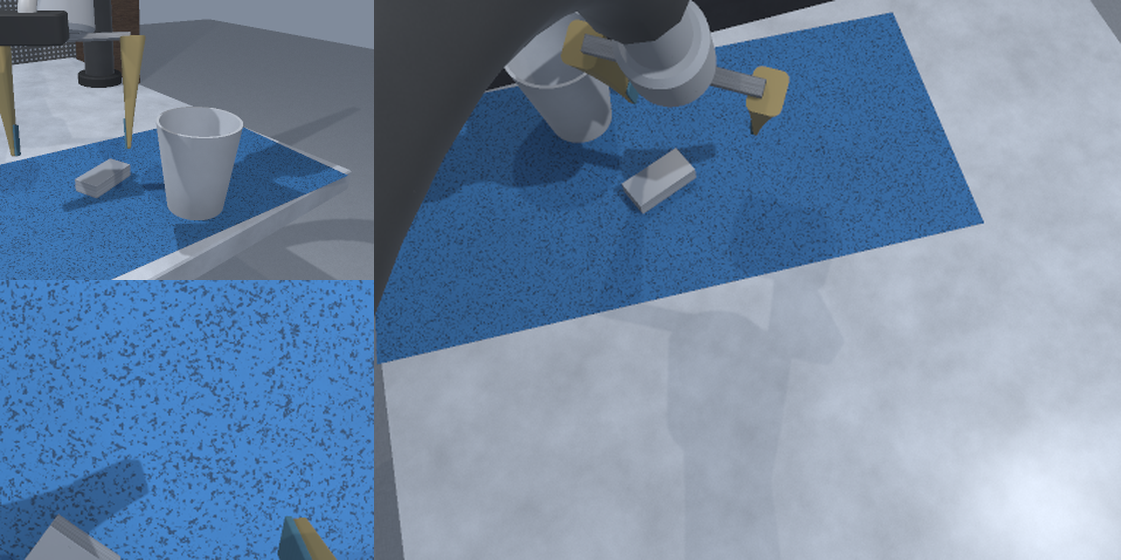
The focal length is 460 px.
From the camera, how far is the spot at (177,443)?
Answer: 17.8cm
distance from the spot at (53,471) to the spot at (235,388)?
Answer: 7.8cm
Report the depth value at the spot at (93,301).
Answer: 17.0cm
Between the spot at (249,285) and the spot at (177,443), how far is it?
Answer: 6.7cm
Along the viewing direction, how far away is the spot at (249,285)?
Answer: 17.4cm
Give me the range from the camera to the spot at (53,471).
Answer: 17.6cm
